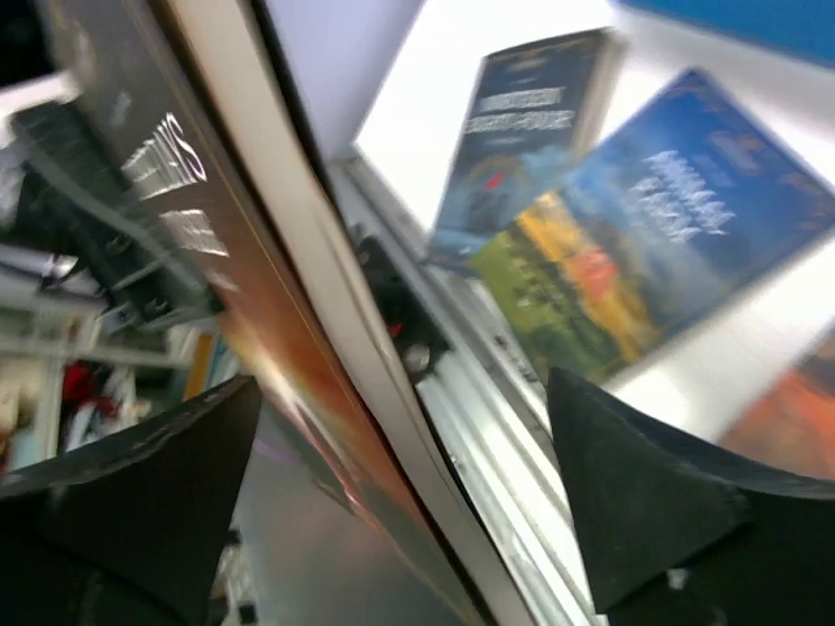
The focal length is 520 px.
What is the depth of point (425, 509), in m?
0.124
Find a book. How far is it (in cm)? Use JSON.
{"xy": [688, 205], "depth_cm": 32.1}
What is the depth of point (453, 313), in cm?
49.4
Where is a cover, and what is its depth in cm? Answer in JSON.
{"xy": [787, 431], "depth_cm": 25.8}
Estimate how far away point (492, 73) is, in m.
0.471
